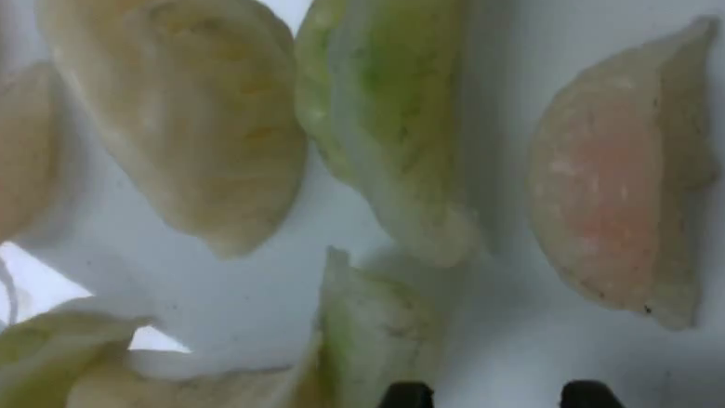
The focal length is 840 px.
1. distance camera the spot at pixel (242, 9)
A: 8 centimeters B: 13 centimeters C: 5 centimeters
B: 13 centimeters
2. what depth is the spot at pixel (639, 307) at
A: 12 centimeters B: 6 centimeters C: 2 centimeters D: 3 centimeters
A: 12 centimeters
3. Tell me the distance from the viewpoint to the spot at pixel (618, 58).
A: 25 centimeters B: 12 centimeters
B: 12 centimeters
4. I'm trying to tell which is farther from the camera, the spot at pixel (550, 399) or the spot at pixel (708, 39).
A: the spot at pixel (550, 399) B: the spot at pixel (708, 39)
A: the spot at pixel (550, 399)
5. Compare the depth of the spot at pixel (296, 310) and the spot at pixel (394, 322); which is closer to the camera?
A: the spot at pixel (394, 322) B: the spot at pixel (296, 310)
A: the spot at pixel (394, 322)
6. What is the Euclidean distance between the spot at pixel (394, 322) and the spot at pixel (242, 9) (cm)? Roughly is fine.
5 centimeters
